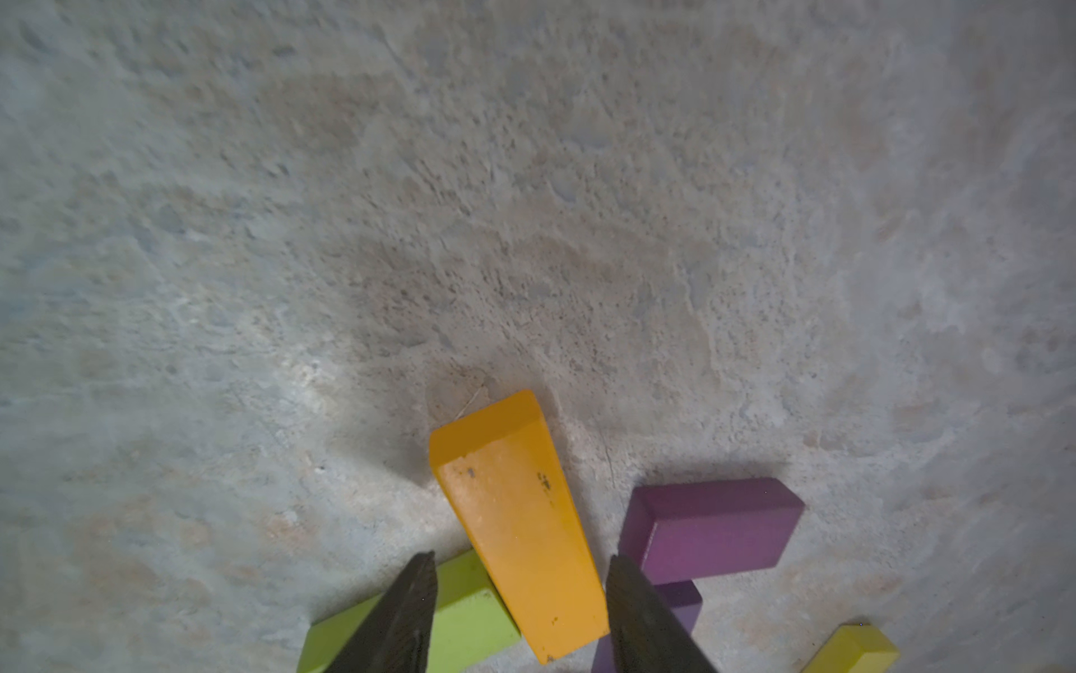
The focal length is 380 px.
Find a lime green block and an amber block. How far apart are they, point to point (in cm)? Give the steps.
Lime green block: at (465, 617), depth ≈ 10.8 cm
Amber block: at (519, 524), depth ≈ 9.5 cm
Difference in the image plane ≈ 3.4 cm
Depth difference = 10.8 - 9.5 = 1.3 cm
Total distance = √(difference in the image plane² + depth difference²) = √(3.4² + 1.3²) = 3.6 cm
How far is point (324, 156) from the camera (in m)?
0.07
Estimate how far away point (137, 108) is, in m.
0.06
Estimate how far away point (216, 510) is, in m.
0.09
